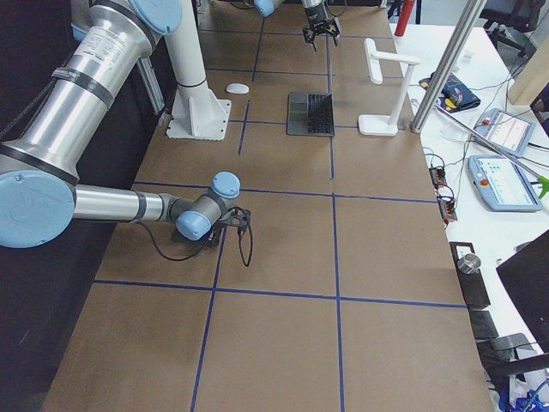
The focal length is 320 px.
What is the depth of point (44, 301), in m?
0.946
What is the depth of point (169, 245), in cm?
111.8
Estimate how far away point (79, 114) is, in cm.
50.9
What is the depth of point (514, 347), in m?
1.004
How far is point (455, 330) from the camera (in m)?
0.952
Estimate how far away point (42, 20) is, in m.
0.816
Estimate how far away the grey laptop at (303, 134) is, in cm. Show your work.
Opposite edges: (287, 134), (319, 135)
Actual size ≈ 14.5 cm
Size in pixels = √((319 - 287)² + (135 - 134)²) = 32 px
Depth = focal length · actual size / size in pixels = 320 · 14.5 / 32 = 145.0 cm
